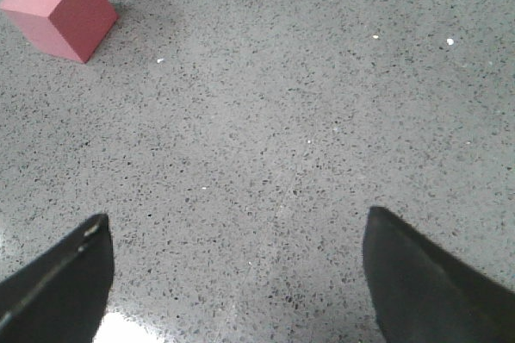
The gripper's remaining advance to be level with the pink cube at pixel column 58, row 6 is 10.2 inches.
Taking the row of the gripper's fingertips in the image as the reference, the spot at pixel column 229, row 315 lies below it.
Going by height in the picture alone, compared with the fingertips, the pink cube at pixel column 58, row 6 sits higher.
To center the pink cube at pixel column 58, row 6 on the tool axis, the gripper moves 5.9 inches to the left and 1.6 inches up.
